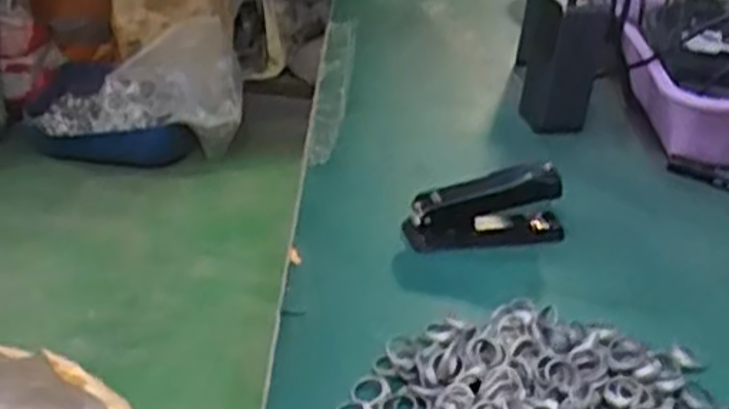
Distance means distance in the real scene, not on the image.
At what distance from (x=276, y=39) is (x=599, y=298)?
6.603 feet

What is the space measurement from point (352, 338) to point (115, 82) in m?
1.703

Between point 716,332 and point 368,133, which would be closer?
point 716,332

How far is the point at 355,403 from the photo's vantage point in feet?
1.695

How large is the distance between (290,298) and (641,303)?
0.257m

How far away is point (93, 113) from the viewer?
91.06 inches

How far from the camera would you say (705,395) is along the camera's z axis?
556 millimetres

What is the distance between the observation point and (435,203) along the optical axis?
2.228 ft

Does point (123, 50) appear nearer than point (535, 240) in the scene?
No

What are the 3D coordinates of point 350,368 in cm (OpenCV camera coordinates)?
(-0.8, 10.2, 54.7)

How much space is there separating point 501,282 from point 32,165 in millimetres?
1572

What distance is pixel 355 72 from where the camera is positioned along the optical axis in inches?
36.45

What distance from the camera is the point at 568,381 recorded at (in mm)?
517

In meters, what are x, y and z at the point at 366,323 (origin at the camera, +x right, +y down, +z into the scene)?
(0.001, 0.079, 0.580)

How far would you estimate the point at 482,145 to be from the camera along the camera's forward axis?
2.836 feet

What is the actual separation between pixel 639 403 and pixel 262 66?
203.7 centimetres

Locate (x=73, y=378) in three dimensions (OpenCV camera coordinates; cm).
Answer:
(-17.3, 10.3, 51.9)

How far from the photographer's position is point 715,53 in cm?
92.7

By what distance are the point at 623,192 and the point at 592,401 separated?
28.4 cm

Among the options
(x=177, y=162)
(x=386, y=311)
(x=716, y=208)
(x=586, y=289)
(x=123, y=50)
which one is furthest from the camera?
(x=123, y=50)

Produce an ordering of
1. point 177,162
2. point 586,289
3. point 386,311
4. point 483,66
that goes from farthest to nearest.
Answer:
1. point 177,162
2. point 483,66
3. point 586,289
4. point 386,311

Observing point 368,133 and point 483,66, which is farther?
point 483,66

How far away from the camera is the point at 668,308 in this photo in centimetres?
64.6
